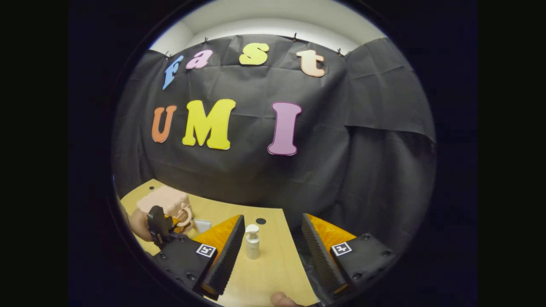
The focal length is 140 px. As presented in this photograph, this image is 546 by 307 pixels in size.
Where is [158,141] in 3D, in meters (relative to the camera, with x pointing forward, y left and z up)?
(0.706, 0.776, 0.190)

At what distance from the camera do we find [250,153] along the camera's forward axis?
0.746m

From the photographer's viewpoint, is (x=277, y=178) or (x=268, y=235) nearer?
(x=268, y=235)

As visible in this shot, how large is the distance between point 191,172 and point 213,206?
273 mm

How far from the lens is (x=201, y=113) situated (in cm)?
68.6

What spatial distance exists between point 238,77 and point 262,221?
3.098ft

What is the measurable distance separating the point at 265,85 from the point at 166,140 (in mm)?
730

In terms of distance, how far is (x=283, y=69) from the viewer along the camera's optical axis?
66.0 cm

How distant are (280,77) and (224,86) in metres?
0.336

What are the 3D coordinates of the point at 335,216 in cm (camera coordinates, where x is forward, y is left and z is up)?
(87.3, -46.0, -40.8)

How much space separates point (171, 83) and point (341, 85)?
1.200 m

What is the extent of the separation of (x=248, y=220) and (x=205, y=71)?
1.067 m

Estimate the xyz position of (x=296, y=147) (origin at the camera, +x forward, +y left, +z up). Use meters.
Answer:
(0.778, -0.143, 0.123)

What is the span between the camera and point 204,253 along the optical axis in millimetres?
63

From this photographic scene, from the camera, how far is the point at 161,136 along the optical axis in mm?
703

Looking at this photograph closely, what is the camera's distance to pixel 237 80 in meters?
0.656

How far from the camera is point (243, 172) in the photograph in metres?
0.772

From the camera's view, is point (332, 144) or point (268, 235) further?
point (332, 144)

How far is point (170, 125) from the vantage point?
69.1 centimetres

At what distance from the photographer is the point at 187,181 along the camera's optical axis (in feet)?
2.501
